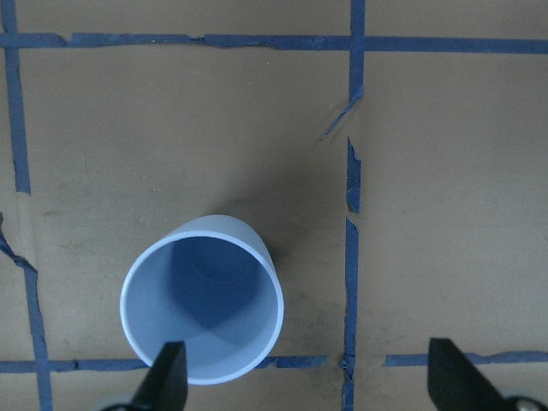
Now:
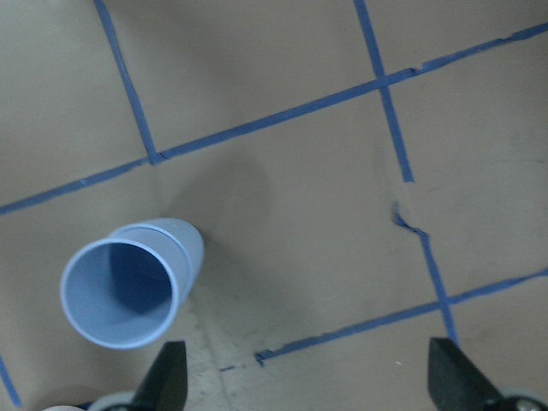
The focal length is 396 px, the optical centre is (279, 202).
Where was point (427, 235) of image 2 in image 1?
[36, 271]
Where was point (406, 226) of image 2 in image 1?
[7, 251]
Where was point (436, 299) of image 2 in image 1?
[33, 359]
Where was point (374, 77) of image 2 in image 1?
[2, 30]
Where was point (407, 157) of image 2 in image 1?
[26, 158]
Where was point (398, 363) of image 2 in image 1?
out of view
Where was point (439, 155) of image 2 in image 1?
[72, 168]
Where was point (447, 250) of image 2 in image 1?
[58, 299]
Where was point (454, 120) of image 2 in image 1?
[101, 126]
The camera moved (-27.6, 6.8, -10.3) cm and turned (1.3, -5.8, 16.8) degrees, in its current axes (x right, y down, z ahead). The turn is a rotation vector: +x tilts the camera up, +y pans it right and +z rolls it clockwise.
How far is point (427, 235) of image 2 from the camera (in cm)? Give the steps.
In image 1: (36, 271)
Lens distortion: small
With the camera's turn undone = (36, 271) rotated by (-1.3, 5.8, -16.8) degrees = (116, 335)
Parallax in x = 116 - 427 = -311 px
Pixels from centre = 116 - 279 = -163 px
Depth = (focal length * move right - pixels from centre * move ahead) / parallax = (396 * (-27.6) - (-163) * (-10.3)) / (-311) = (-10929.6 - 1678.9) / (-311) = -12608.5 / (-311) = 40.5 cm
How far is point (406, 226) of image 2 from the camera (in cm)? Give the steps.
In image 1: (7, 251)
Lens distortion: small
With the camera's turn undone = (7, 251) rotated by (-1.3, 5.8, -16.8) degrees = (86, 324)
Parallax in x = 86 - 406 = -320 px
Pixels from centre = 86 - 279 = -193 px
Depth = (focal length * move right - pixels from centre * move ahead) / parallax = (396 * (-27.6) - (-193) * (-10.3)) / (-320) = (-10929.6 - 1987.9) / (-320) = -12917.5 / (-320) = 40.4 cm
